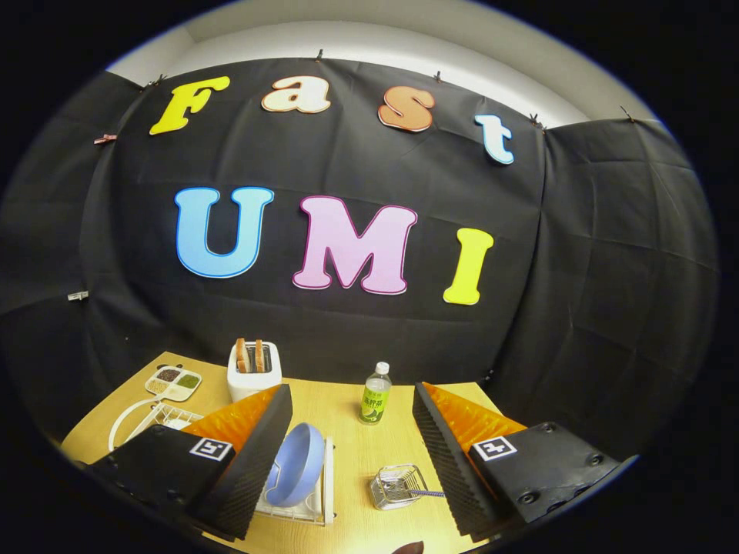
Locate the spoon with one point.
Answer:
(425,492)

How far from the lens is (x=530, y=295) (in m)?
0.917

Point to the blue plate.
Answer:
(295,465)

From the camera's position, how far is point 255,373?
0.449 metres

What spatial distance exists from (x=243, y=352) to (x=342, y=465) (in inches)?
14.01

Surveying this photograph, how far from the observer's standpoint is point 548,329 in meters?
0.825

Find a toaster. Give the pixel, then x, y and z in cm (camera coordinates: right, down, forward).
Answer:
[254,371], at (-24.4, 22.9, 46.2)

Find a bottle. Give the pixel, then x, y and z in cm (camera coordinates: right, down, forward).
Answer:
[376, 394], at (1.7, 29.2, 49.3)

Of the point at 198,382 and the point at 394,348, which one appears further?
the point at 394,348

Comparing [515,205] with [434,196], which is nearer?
[434,196]

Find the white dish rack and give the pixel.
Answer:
(320, 492)

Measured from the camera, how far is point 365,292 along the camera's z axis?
2.448ft

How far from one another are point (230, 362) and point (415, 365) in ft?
2.038

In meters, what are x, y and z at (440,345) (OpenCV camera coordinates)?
(0.258, 0.281, 0.851)

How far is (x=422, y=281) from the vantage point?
0.784 meters

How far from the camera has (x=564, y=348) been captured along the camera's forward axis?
29.22 inches

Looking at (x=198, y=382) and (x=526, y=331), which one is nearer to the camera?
(x=198, y=382)

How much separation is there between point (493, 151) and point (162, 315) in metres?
1.358

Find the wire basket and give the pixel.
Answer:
(396, 486)

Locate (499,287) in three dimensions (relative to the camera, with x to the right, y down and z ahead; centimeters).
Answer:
(50.0, 4.1, 87.4)

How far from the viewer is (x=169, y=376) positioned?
490mm

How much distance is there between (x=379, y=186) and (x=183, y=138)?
68.3cm

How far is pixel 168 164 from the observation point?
52.6 cm
